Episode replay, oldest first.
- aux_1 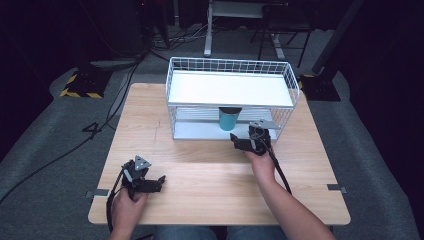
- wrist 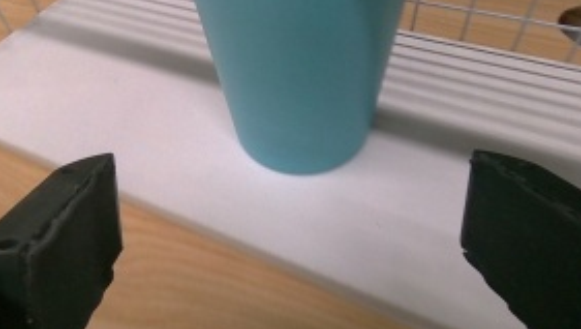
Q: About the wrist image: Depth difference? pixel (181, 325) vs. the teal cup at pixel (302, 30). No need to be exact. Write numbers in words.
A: three centimetres
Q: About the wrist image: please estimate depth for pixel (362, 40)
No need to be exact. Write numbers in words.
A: fifteen centimetres
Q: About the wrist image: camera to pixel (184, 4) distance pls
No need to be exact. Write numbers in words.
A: twenty-nine centimetres
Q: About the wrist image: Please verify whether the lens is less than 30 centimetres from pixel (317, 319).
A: yep
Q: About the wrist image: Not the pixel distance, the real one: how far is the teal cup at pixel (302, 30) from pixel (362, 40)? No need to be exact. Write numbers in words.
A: two centimetres
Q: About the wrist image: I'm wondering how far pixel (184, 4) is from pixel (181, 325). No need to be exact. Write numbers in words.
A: twenty-one centimetres
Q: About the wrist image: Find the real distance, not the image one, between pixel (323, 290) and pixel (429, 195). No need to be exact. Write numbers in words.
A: six centimetres
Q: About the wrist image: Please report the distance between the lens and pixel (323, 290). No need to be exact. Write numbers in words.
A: eighteen centimetres
